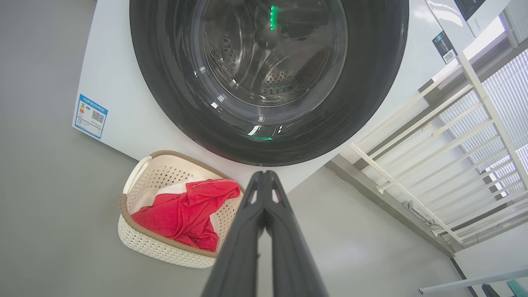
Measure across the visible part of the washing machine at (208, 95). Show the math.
Real size ~ 74.5 cm
Edge pixels: (77, 95), (410, 95)
Size in pixels = 410 - 77 = 333 px
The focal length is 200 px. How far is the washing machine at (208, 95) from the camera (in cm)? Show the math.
Distance = focal length * real size / size in pixels = 200 * 74.5 / 333 = 44.7 cm
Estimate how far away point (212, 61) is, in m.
0.436
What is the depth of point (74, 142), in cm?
49.9
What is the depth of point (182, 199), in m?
0.464
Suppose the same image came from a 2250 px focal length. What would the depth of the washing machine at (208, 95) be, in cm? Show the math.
Distance = focal length * real size / size in pixels = 2250 * 74.5 / 333 = 503.4 cm
